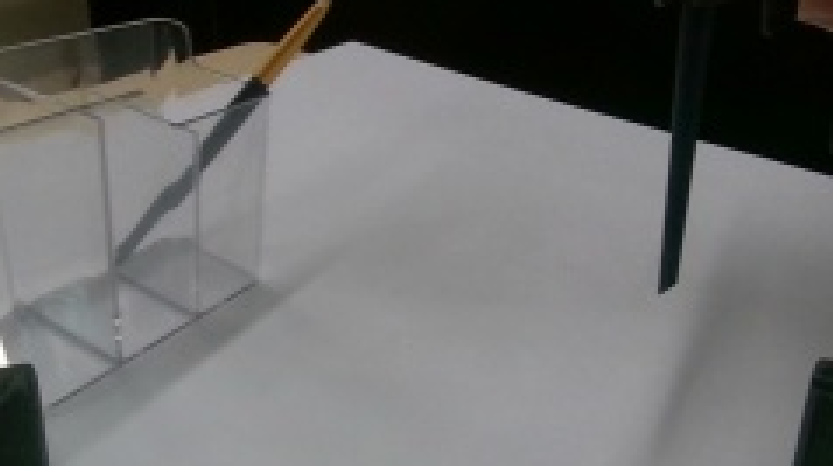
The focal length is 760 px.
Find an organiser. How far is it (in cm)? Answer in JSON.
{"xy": [68, 148], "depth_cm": 21.9}
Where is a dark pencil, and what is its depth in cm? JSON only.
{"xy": [299, 33], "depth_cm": 27.2}
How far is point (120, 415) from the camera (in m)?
0.260
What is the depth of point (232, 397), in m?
0.274
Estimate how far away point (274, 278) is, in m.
0.343
